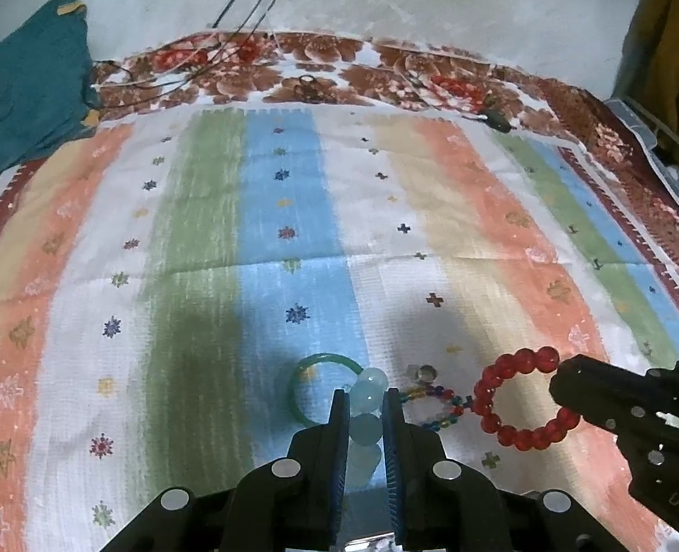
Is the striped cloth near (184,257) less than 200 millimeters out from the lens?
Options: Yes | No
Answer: No
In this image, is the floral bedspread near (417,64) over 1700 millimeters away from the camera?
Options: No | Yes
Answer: No
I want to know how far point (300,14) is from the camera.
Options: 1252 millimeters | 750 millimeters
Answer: 750 millimeters
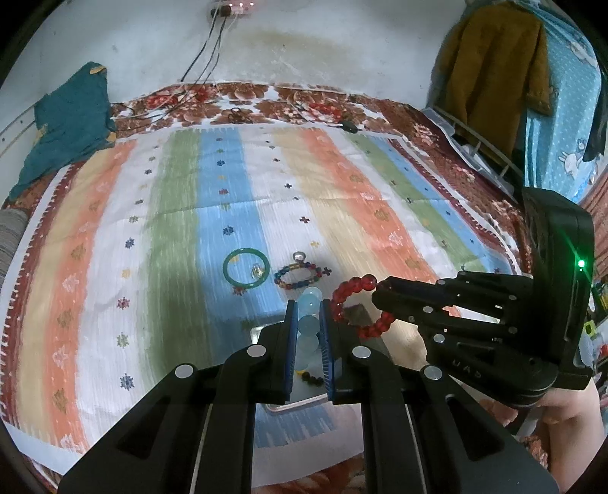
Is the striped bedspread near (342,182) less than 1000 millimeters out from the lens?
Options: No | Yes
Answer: Yes
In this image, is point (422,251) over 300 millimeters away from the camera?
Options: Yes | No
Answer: Yes
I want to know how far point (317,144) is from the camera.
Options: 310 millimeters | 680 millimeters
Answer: 680 millimeters
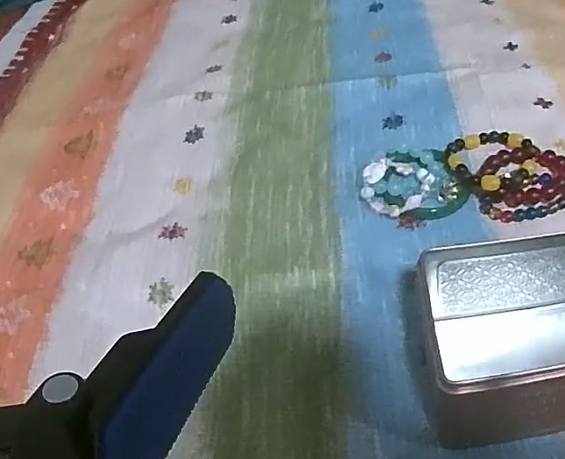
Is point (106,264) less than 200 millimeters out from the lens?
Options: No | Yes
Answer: No
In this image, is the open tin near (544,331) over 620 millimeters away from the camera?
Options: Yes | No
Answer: No
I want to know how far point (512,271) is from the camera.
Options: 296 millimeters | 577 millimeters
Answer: 296 millimeters
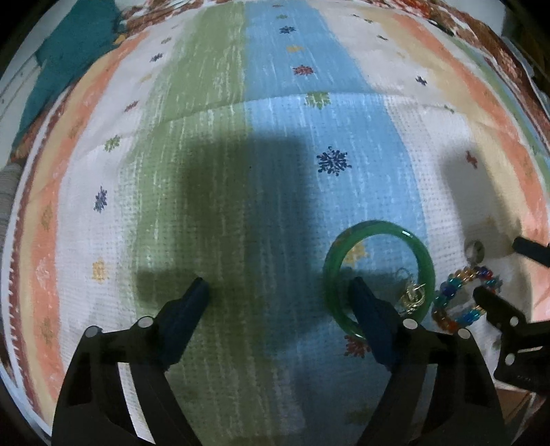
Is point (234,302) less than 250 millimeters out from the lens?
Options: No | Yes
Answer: Yes
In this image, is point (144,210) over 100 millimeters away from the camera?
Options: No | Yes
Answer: Yes
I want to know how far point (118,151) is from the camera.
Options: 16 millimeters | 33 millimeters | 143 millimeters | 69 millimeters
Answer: 143 millimeters
